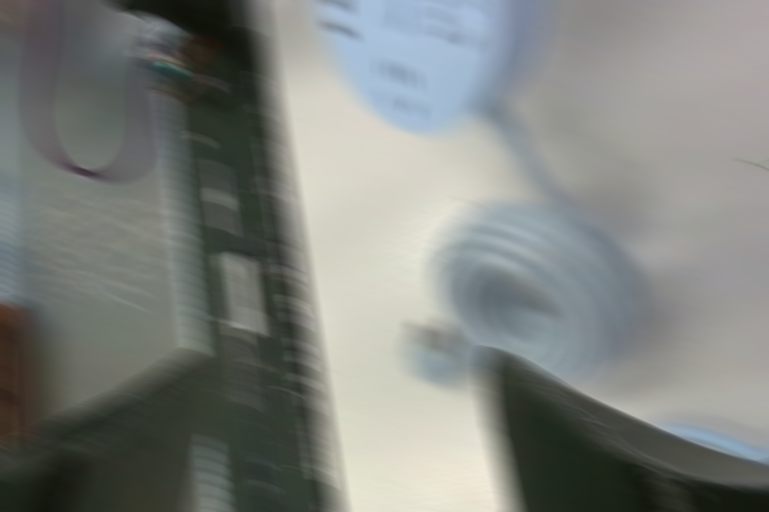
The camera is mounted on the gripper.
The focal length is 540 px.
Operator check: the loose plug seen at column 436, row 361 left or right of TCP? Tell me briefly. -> Right, no doubt.
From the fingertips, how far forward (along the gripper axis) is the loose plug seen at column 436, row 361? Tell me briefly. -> About 11.8 cm, forward only.
